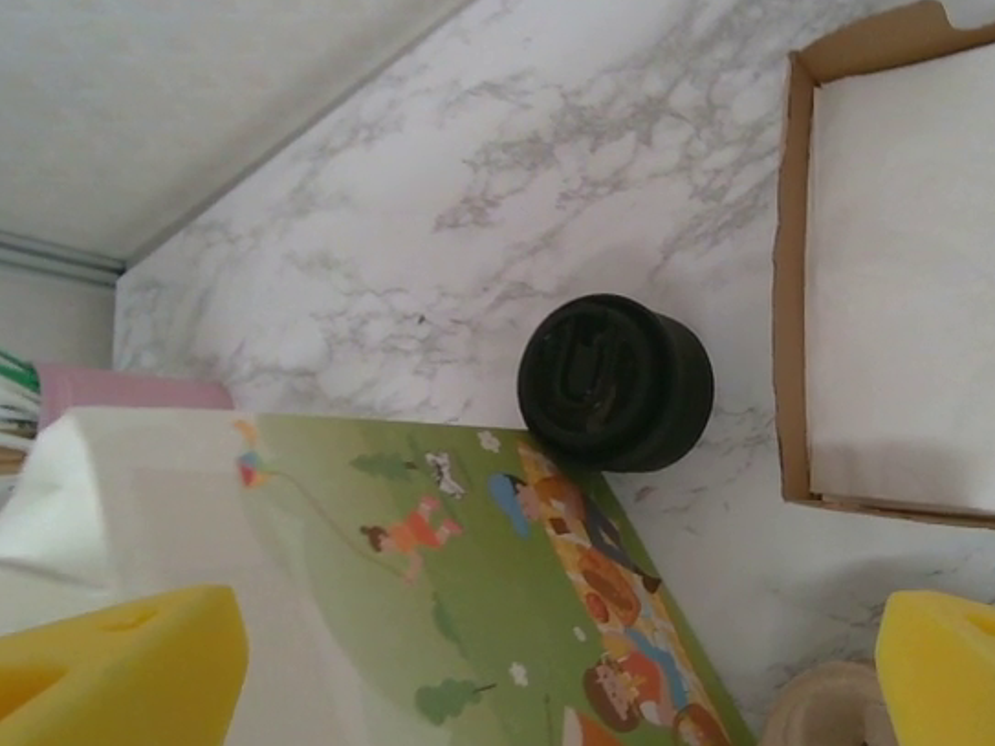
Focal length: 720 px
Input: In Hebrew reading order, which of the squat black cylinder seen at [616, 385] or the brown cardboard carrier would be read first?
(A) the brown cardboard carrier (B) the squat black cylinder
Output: (A)
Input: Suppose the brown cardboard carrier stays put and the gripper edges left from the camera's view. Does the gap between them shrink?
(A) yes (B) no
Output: (B)
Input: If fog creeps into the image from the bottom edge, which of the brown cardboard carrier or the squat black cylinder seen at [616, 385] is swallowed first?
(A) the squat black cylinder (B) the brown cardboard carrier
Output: (A)
